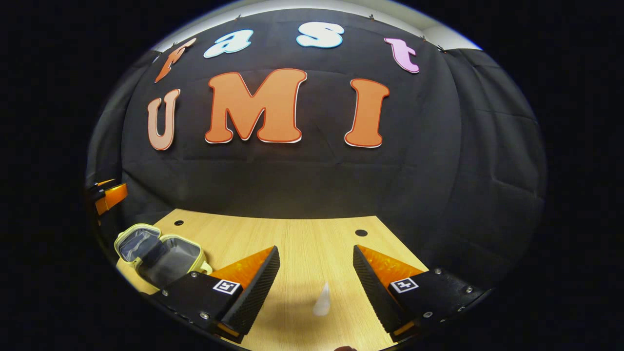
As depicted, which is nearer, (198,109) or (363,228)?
(198,109)

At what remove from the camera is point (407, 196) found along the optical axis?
2.214 feet

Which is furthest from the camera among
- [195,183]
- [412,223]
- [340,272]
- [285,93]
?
[412,223]

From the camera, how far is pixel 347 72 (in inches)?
17.10

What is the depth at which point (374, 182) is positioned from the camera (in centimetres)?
62.7

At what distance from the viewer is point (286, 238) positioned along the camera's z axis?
54.2cm

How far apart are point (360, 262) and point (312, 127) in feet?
1.593

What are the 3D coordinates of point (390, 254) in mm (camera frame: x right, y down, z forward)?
(269, 294, 440)

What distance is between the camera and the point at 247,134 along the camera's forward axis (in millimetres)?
487

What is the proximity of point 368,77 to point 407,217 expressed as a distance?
0.759 meters

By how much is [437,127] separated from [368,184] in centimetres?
46.2

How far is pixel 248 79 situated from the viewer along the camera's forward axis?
0.402m

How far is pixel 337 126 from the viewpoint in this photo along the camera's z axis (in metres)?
0.516

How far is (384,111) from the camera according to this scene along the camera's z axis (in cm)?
51.1

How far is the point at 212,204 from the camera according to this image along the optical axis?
0.597 meters

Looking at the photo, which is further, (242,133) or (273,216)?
(273,216)

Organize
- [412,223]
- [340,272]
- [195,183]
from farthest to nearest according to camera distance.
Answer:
[412,223] > [195,183] > [340,272]

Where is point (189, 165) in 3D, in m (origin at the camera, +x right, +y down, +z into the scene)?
(-0.519, -0.071, 0.503)

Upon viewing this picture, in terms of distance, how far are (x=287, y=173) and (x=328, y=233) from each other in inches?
12.04

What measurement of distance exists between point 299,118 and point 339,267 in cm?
55.7

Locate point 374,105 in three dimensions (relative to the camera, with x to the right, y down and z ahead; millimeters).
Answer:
(233, -319, 498)

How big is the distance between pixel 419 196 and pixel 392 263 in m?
0.702
